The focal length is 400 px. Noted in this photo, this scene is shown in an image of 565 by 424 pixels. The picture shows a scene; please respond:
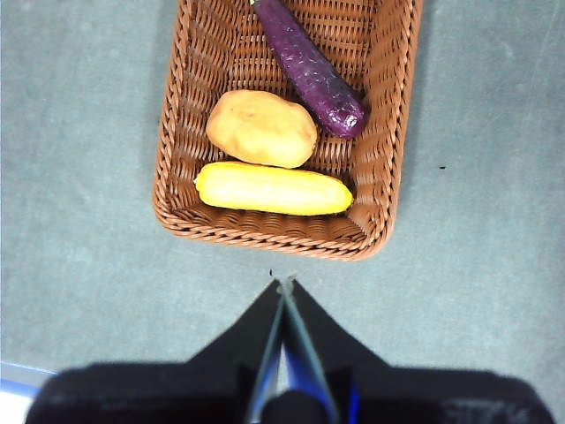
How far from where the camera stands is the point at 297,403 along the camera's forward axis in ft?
0.233

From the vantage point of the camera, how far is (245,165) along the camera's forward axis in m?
0.326

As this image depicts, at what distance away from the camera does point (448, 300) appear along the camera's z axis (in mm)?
365

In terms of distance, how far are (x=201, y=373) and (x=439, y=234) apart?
0.346 metres

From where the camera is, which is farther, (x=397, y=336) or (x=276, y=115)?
(x=397, y=336)

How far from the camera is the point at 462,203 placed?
368 mm

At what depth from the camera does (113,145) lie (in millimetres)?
385

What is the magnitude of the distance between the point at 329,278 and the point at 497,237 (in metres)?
0.157

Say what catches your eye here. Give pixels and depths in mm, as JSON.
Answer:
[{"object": "long yellow vegetable", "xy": [272, 187], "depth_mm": 325}, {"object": "brown potato", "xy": [262, 128], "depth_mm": 309}, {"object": "dark-purple eggplant", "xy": [311, 70], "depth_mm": 329}]

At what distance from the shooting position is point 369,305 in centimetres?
36.8

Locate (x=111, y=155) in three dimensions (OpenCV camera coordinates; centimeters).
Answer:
(-17.1, -5.3, 38.4)

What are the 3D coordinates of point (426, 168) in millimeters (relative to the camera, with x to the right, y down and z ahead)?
(128, -40, 371)

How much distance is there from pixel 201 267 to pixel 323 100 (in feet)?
0.619

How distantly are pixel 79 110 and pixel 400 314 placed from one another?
1.187 ft

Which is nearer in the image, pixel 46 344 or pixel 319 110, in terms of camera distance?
pixel 319 110

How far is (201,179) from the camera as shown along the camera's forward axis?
0.326m

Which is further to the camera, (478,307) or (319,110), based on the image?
(478,307)

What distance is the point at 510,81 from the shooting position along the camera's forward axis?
37.1 centimetres
